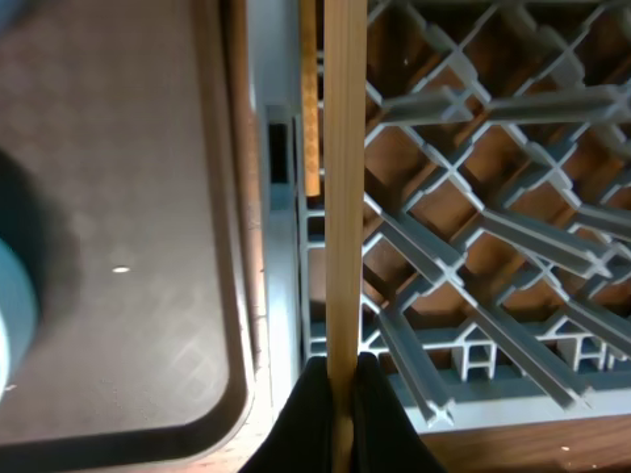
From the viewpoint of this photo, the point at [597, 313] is 21 cm away.
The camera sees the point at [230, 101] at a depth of 21 cm.
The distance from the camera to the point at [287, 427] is 6 cm.
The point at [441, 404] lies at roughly 15 cm from the camera.
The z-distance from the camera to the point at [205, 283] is 23 cm.
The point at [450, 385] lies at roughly 23 cm from the camera.
